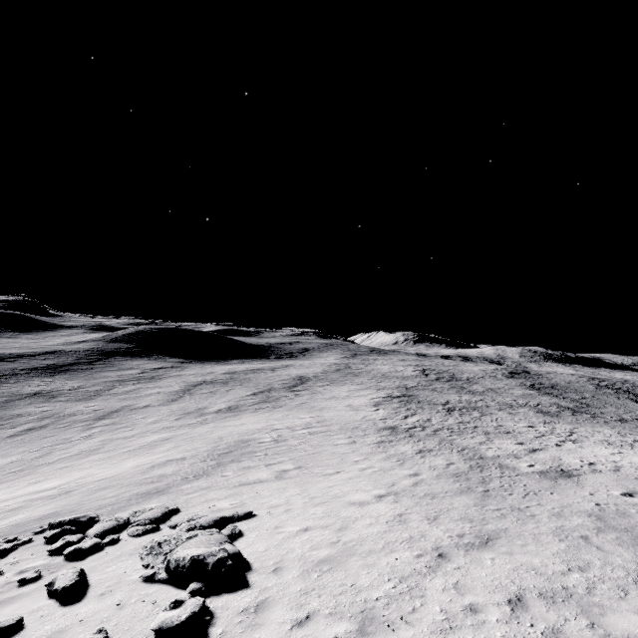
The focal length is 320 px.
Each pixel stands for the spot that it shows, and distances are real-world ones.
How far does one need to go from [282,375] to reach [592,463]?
176 feet

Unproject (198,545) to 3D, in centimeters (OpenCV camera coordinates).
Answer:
(-334, 630, 886)

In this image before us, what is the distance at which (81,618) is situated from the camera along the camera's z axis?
6883 mm

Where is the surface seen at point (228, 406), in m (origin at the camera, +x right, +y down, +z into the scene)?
(-11.92, 11.53, 42.16)

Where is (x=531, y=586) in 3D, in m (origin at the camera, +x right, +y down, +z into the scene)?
(4.45, 5.59, 6.67)

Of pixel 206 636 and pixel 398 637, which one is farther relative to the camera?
pixel 206 636

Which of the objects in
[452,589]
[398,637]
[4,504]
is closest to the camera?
[398,637]

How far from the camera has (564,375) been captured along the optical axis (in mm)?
77938

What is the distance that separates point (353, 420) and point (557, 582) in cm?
2610

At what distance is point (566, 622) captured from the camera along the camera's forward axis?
564 cm

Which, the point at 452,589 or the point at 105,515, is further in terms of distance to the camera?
the point at 105,515

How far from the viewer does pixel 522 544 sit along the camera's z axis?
8.46 metres

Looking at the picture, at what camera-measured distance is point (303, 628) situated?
19.2ft

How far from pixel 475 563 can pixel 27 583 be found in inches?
470

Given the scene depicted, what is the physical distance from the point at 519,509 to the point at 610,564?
11.5ft

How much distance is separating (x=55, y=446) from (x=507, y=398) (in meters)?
57.9

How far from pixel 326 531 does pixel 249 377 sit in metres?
56.2

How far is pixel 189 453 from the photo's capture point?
24.2 metres

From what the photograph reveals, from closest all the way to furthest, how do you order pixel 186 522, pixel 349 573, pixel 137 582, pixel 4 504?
1. pixel 349 573
2. pixel 137 582
3. pixel 186 522
4. pixel 4 504

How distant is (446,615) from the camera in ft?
19.6

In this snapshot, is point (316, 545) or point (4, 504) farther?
point (4, 504)

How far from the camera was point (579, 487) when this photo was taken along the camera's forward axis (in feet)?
43.5

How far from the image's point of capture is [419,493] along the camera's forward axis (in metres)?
12.8
